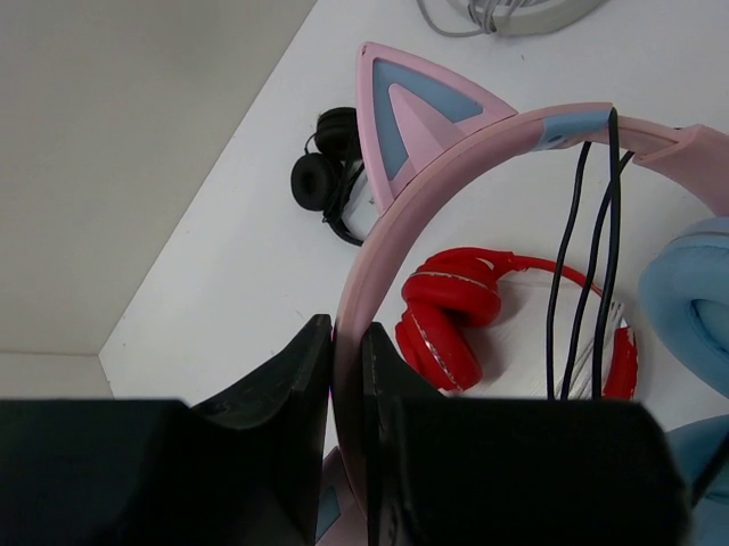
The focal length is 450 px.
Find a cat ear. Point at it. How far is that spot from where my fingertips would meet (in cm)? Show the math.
Where the fingertips would meet: at (346, 327), depth ≈ 14.9 cm
Cat ear: at (418, 108), depth ≈ 13.4 cm
Forward = object depth − fingertip depth = 13.4 − 14.9 = -1.5 cm
Right of the fingertips ≈ 2.2 cm
Down from the fingertips ≈ -6.7 cm
Distance = √(forward² + right² + down²) = √((-1.5)² + 2.2² + (-6.7)²) = 7.2 cm
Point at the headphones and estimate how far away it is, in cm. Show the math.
Pixel: (322, 176)
Edge pixels: (326, 221), (327, 110)
Span in the image = √((327 − 326)² + (221 − 110)²) = 111 px
True span ≈ 12.5 cm
Distance from the camera = focal length × true span / span in the image = 450 × 12.5 / 111 = 50.7 cm
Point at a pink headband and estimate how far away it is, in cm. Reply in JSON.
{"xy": [449, 152], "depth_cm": 13.0}
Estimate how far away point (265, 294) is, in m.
0.594
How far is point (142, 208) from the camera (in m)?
0.683
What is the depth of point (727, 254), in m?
0.146
